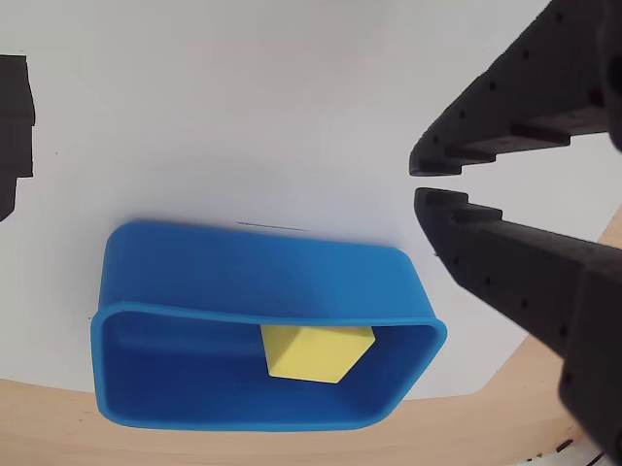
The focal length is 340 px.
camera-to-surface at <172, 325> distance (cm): 35.0
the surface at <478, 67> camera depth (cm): 24.1
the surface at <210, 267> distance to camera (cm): 25.4
